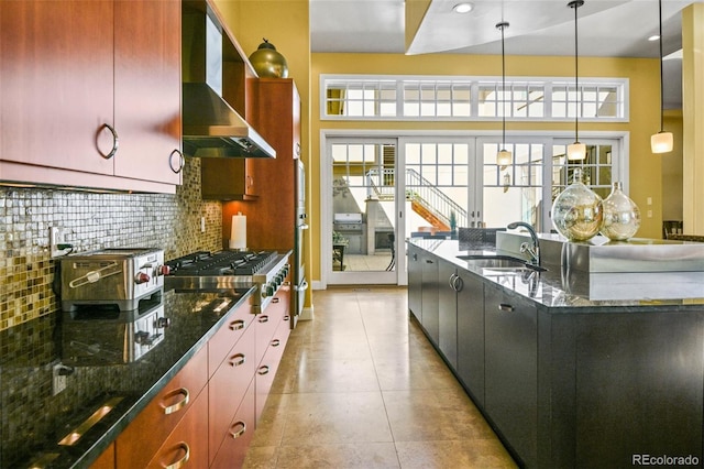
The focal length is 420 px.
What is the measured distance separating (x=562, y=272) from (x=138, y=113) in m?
2.20

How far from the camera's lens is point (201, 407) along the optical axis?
126 centimetres

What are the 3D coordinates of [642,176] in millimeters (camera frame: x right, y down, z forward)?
(4690, -931, 6691)

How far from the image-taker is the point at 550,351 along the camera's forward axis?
5.11ft

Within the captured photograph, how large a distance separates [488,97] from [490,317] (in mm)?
5378

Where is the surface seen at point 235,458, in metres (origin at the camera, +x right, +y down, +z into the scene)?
(-0.48, 0.92, 1.71)

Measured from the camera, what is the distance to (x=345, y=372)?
3.15 metres

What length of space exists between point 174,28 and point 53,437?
1.54 meters

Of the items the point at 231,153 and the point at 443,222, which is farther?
the point at 443,222

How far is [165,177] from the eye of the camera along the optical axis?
160 centimetres

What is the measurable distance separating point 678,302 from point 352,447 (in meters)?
1.61

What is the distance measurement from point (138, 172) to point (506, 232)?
289 cm

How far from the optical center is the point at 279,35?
454cm

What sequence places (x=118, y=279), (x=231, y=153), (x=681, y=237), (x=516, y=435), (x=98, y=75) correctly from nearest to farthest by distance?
1. (x=98, y=75)
2. (x=118, y=279)
3. (x=516, y=435)
4. (x=231, y=153)
5. (x=681, y=237)

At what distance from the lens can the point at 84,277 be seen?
1.50 meters

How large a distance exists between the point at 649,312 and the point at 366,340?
265 cm

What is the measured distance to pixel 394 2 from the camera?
486 cm

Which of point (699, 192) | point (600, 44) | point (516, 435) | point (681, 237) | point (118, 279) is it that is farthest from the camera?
point (600, 44)

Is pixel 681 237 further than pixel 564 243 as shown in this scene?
Yes

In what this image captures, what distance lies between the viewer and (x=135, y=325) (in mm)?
1334

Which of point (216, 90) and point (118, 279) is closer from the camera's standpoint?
point (118, 279)

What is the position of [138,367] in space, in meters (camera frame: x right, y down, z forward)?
(-0.50, 0.31, 0.97)

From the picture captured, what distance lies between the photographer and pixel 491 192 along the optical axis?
6703 mm
